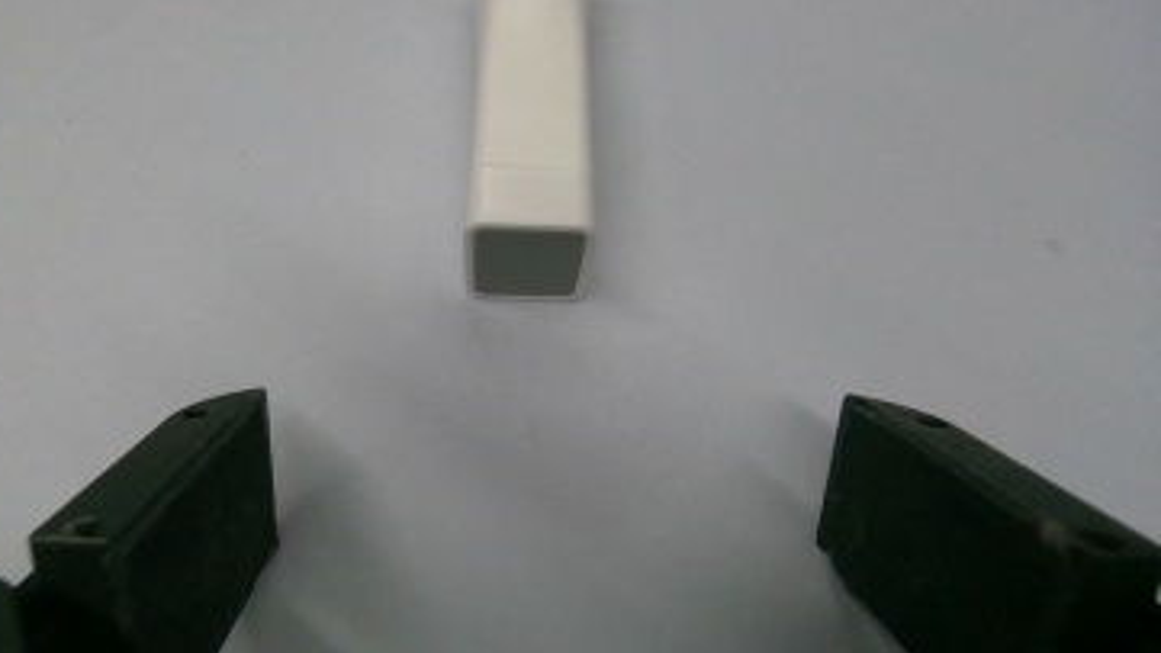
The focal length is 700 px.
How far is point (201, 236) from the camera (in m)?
0.128
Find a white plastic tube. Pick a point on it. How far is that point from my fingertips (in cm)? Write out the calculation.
Where the fingertips would meet: pixel (533, 416), depth: about 11.2 cm
White plastic tube: pixel (529, 229), depth: about 10.4 cm
Ahead = object depth - fingertip depth = 10.4 - 11.2 = -0.8 cm
Right of the fingertips: about -0.1 cm
Down from the fingertips: about -2.8 cm
Total distance = sqrt(ahead^2 + right^2 + down^2) = sqrt((-0.8)^2 + (-0.1)^2 + (-2.8)^2) = 2.9 cm
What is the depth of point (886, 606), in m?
0.077
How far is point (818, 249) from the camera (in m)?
0.126
